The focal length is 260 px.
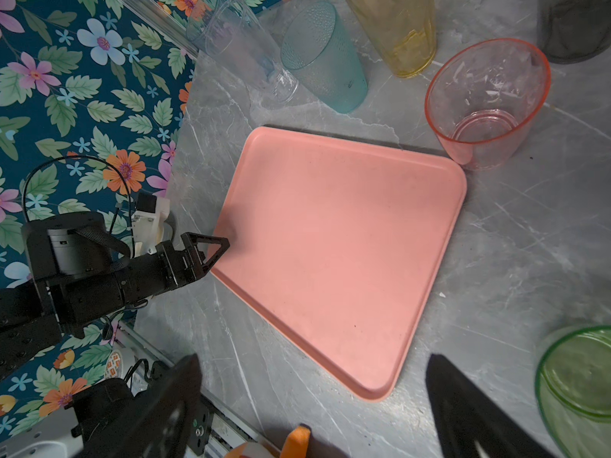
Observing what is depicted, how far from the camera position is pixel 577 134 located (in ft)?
0.758

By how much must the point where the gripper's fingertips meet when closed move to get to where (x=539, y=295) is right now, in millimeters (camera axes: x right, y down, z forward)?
(206, 6, 132)

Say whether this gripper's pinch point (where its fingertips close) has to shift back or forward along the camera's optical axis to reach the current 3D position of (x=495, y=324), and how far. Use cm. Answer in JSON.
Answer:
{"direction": "forward", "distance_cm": 14.6}

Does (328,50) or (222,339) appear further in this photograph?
(222,339)

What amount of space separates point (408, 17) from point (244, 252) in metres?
0.371

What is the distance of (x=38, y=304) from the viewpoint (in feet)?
0.914

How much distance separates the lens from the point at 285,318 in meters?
0.379

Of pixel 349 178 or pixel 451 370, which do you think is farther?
pixel 349 178

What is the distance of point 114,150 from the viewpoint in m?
0.628

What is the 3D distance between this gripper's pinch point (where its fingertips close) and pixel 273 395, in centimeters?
32.9

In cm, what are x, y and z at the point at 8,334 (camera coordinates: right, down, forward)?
(-29.0, 9.6, 25.3)

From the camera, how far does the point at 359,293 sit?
32.1 centimetres

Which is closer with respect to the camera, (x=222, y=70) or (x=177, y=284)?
(x=177, y=284)

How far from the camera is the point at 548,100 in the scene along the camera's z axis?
247 millimetres

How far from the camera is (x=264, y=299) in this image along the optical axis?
409 millimetres

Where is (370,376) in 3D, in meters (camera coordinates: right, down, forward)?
(0.075, 0.157, 0.298)

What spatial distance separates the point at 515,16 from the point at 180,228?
2.090ft

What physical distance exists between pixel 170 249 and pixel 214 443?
29.7cm

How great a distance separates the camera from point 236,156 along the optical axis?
514mm

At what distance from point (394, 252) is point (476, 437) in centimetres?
24.4

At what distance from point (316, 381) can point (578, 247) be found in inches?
11.81

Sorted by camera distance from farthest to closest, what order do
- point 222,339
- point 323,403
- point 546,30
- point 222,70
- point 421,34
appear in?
1. point 222,70
2. point 222,339
3. point 323,403
4. point 421,34
5. point 546,30

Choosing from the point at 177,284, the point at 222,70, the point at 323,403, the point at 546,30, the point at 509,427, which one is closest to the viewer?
the point at 509,427

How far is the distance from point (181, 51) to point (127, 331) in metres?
0.711

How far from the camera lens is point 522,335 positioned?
231 mm

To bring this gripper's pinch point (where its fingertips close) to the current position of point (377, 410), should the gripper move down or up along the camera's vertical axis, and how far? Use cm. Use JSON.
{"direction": "down", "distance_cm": 13.9}

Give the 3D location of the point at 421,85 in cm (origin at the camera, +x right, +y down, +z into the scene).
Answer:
(14.6, -17.0, 32.2)
